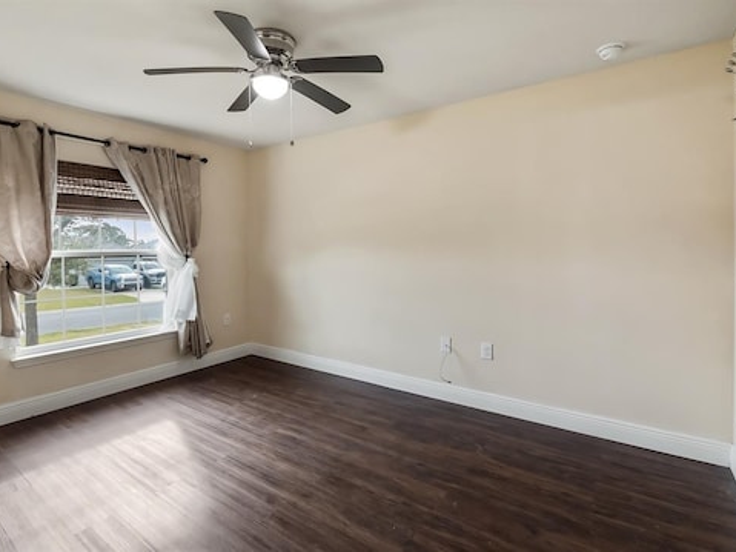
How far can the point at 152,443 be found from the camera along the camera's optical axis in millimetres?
2484

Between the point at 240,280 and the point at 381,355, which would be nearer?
the point at 381,355

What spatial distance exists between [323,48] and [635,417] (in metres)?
2.91

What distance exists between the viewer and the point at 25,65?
2.27 meters

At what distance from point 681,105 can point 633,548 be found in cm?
231

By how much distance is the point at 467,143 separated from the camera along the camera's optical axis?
10.2 ft

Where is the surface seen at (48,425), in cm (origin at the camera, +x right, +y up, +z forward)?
(-229, -107, 269)

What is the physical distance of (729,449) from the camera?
7.78ft

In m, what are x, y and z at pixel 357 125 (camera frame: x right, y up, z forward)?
(-0.11, 1.38, 3.66)

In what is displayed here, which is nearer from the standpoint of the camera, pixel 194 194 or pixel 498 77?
pixel 498 77

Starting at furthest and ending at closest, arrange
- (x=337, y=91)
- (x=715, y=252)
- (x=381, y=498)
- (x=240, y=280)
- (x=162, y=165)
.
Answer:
1. (x=240, y=280)
2. (x=162, y=165)
3. (x=337, y=91)
4. (x=715, y=252)
5. (x=381, y=498)

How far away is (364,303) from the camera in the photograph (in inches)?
147

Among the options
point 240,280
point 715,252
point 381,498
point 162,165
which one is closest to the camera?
point 381,498

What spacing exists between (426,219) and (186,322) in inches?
98.2

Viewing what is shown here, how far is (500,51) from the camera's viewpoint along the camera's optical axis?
2.35 m

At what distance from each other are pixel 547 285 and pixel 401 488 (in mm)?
1677

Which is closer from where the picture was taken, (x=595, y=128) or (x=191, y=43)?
(x=191, y=43)

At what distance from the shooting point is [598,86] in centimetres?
264

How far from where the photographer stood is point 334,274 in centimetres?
393

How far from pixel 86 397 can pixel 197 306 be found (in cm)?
118

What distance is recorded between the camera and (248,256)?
4.55 metres

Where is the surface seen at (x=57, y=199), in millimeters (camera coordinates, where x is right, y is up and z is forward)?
(-2447, 605, 2961)

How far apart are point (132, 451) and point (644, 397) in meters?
3.18
